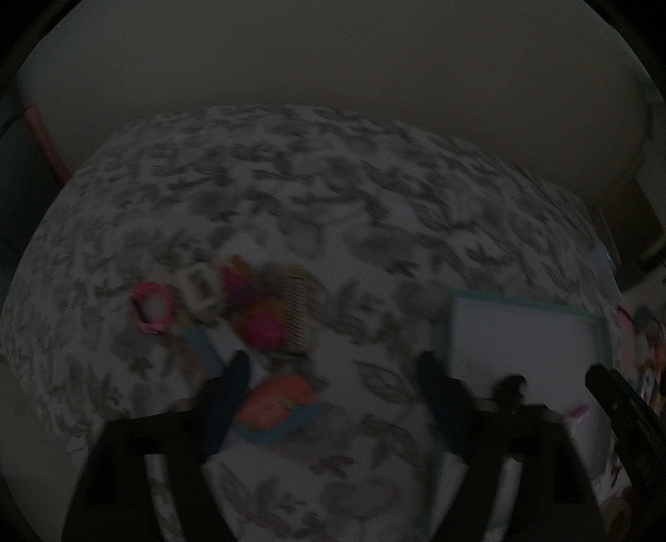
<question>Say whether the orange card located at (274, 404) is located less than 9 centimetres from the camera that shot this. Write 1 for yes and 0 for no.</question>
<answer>0</answer>
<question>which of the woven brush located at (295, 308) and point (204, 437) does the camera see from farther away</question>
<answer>woven brush located at (295, 308)</answer>
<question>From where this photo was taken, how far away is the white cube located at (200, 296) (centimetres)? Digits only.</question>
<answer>20.8</answer>
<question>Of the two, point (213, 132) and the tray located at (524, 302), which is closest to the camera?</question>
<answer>tray located at (524, 302)</answer>
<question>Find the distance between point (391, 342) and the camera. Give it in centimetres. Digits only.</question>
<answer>22.3</answer>
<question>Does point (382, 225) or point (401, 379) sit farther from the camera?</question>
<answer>point (382, 225)</answer>
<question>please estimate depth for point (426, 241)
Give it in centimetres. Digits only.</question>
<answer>26.9</answer>
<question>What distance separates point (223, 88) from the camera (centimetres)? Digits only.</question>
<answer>40.2</answer>
